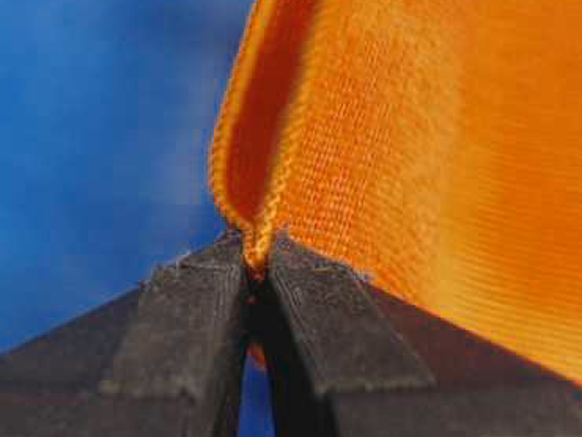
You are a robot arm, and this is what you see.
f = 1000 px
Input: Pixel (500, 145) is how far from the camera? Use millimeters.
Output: 248 mm
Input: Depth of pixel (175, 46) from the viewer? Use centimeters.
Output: 27.4 cm
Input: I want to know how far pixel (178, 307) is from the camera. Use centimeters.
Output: 10.8 cm
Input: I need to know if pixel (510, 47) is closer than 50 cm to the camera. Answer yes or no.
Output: yes
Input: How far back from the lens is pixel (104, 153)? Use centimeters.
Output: 26.0 cm
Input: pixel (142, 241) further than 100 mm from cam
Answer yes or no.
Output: yes
